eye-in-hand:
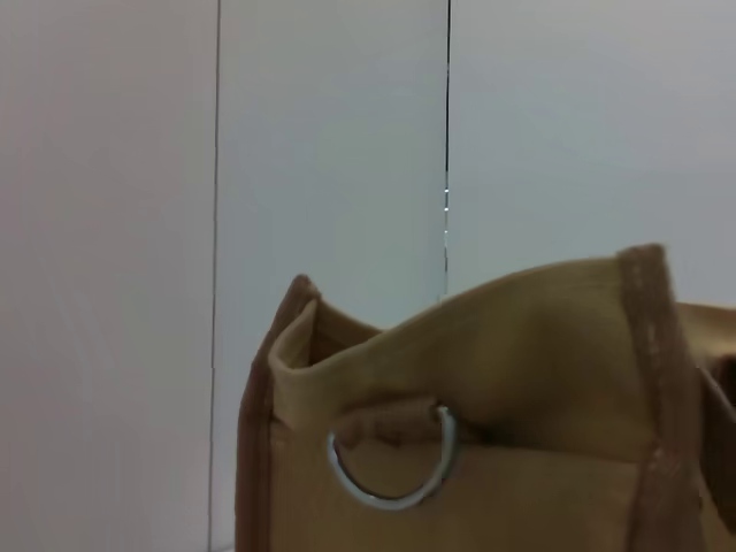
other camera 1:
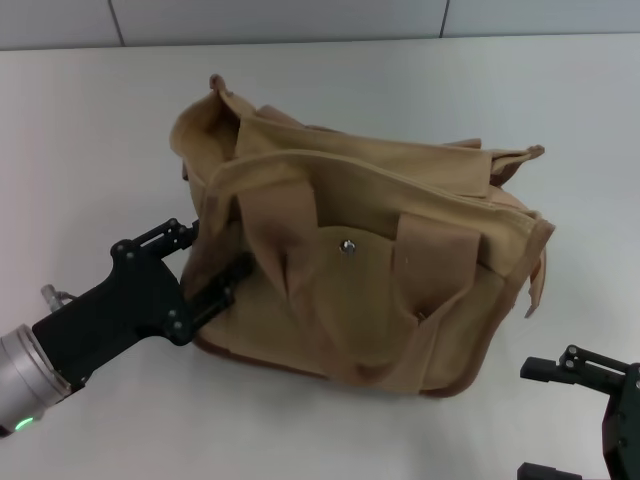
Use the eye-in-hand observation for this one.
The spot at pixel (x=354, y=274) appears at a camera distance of 813 mm.
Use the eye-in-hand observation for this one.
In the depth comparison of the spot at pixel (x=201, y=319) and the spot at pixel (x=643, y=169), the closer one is the spot at pixel (x=201, y=319).
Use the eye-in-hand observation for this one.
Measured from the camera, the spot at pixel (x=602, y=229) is 850 mm away.
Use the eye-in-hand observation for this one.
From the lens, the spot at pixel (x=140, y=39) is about 581 mm away.
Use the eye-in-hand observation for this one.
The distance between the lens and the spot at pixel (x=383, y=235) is 859 mm.
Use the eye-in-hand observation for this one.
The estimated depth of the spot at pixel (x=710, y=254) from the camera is 789 mm.
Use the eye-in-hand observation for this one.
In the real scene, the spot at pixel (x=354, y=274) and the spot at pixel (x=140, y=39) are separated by 348 mm, point to point.
